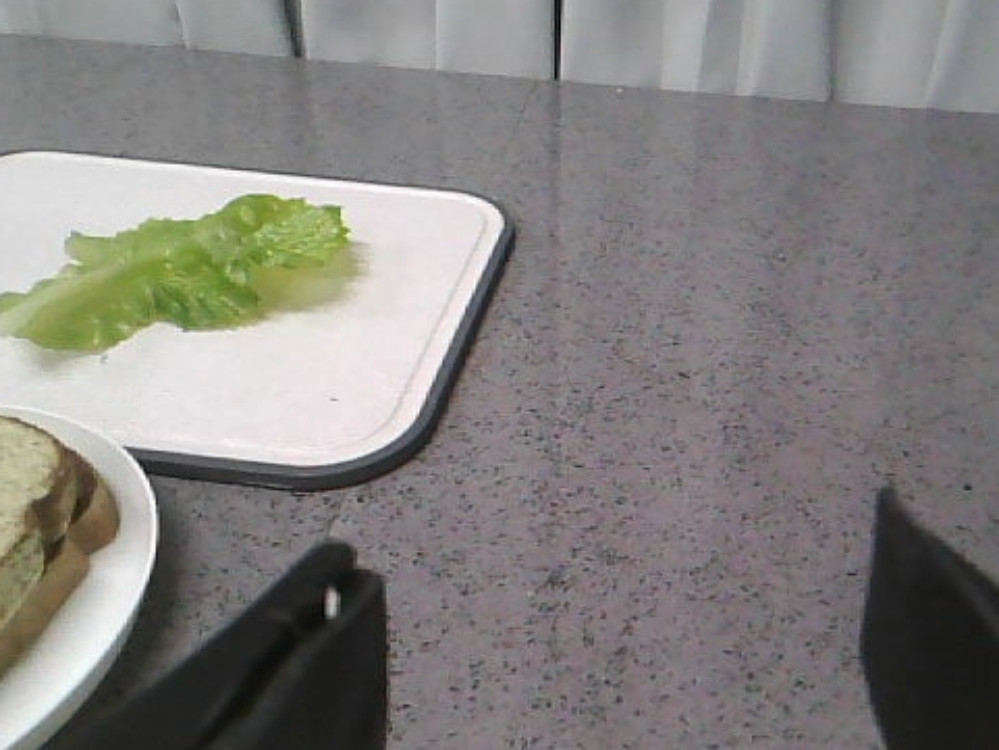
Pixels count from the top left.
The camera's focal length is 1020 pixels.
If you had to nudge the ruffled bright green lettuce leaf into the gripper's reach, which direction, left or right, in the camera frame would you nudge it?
Right
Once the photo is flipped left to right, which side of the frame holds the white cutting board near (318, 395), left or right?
Right
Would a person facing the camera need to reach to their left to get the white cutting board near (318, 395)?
No
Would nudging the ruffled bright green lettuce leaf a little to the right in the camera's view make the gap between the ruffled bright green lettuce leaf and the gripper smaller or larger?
Smaller
